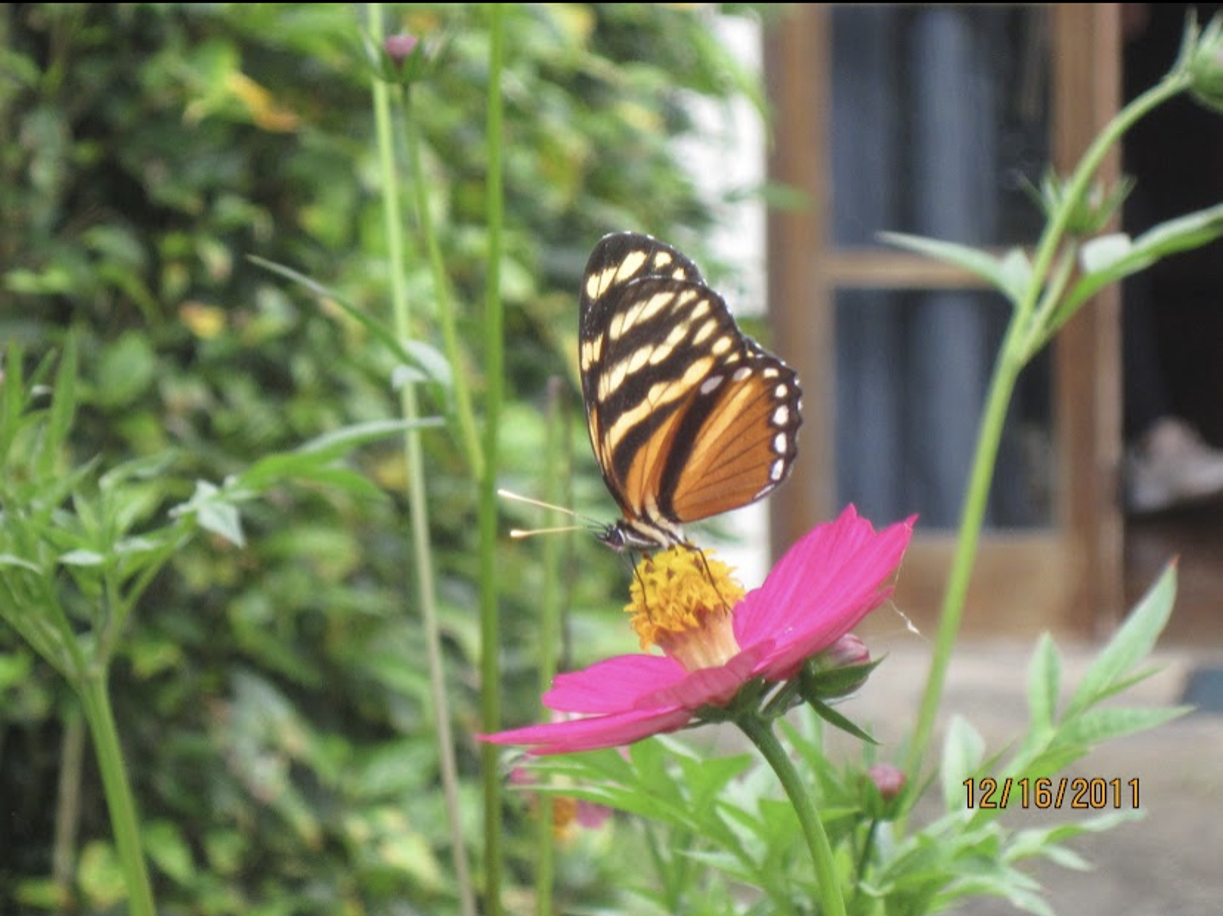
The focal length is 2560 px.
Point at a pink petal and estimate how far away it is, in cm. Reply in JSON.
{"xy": [593, 730], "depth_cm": 33.1}
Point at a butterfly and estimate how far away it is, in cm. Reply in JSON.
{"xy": [677, 395], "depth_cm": 40.1}
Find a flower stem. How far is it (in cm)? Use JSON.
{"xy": [1000, 390], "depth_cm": 45.8}
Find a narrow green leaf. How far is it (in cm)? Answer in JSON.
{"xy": [343, 305], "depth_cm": 42.8}
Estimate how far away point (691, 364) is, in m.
0.401
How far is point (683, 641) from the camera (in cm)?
36.9
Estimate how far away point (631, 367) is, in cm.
40.5
